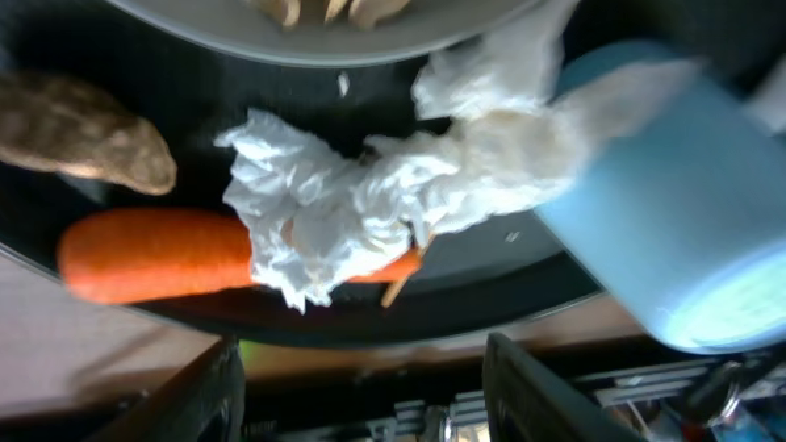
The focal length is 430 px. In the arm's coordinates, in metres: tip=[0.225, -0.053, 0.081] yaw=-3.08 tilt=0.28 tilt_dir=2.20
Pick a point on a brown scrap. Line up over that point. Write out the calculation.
Brown scrap: at (63, 126)
Going straight down, the gripper lands at: (334, 159)
Gap right in the picture ≈ -0.075 m
Gap up in the picture ≈ 0.029 m
Picture right, in the arm's axes = (cos(yaw), sin(yaw)) = (cos(-3.08), sin(-3.08)) = (-0.998, -0.062)
Picture up, in the arm's axes = (-sin(yaw), cos(yaw)) = (0.062, -0.998)
Move = gap right · picture right + gap up · picture up = -0.075 · (-0.998, -0.062) + 0.029 · (0.062, -0.998) = (0.077, -0.024) m
Target = tip + move = (0.225, -0.053) + (0.077, -0.024) = (0.302, -0.077) m
Distance to move = √(0.077² + (-0.024)²) = 0.081 m
Lined up to begin with (within 0.02 m)? 0.081 ≥ 0.02, so no
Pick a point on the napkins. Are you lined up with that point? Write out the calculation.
Napkins: at (339, 192)
Going straight down, the gripper lands at: (334, 159)
Gap right in the picture ≈ 0.001 m
Gap up in the picture ≈ -0.008 m
Picture right, in the arm's axes = (cos(yaw), sin(yaw)) = (cos(-3.08), sin(-3.08)) = (-0.998, -0.062)
Picture up, in the arm's axes = (-sin(yaw), cos(yaw)) = (0.062, -0.998)
Move = gap right · picture right + gap up · picture up = 0.001 · (-0.998, -0.062) + (-0.008) · (0.062, -0.998) = (-0.001, 0.008) m
Target = tip + move = (0.225, -0.053) + (-0.001, 0.008) = (0.224, -0.045) m
Distance to move = √((-0.001)² + 0.008²) = 0.008 m
Lined up (within 0.02 m)? 0.008 < 0.02, so yes
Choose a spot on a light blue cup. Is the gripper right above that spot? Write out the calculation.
Light blue cup: at (667, 219)
Going straight down, the gripper lands at: (334, 159)
Gap right in the picture ≈ 0.094 m
Gap up in the picture ≈ 0.006 m (as if seen from straight overhead; perspective puts the point's pixel below the landing spot)
Picture right, in the arm's axes = (cos(yaw), sin(yaw)) = (cos(-3.08), sin(-3.08)) = (-0.998, -0.062)
Picture up, in the arm's axes = (-sin(yaw), cos(yaw)) = (0.062, -0.998)
Move = gap right · picture right + gap up · picture up = 0.094 · (-0.998, -0.062) + 0.006 · (0.062, -0.998) = (-0.093, -0.012) m
Target = tip + move = (0.225, -0.053) + (-0.093, -0.012) = (0.132, -0.065) m
Distance to move = √((-0.093)² + (-0.012)²) = 0.094 m
Lined up (within 0.02 m)? 0.094 ≥ 0.02, so no
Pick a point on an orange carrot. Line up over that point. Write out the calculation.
Orange carrot: at (142, 255)
Going straight down, the gripper lands at: (334, 159)
Gap right in the picture ≈ -0.066 m
Gap up in the picture ≈ -0.016 m
Picture right, in the arm's axes = (cos(yaw), sin(yaw)) = (cos(-3.08), sin(-3.08)) = (-0.998, -0.062)
Picture up, in the arm's axes = (-sin(yaw), cos(yaw)) = (0.062, -0.998)
Move = gap right · picture right + gap up · picture up = -0.066 · (-0.998, -0.062) + (-0.016) · (0.062, -0.998) = (0.065, 0.020) m
Target = tip + move = (0.225, -0.053) + (0.065, 0.020) = (0.290, -0.033) m
Distance to move = √(0.065² + 0.020²) = 0.068 m
Lined up to begin with (within 0.02 m)? 0.068 ≥ 0.02, so no
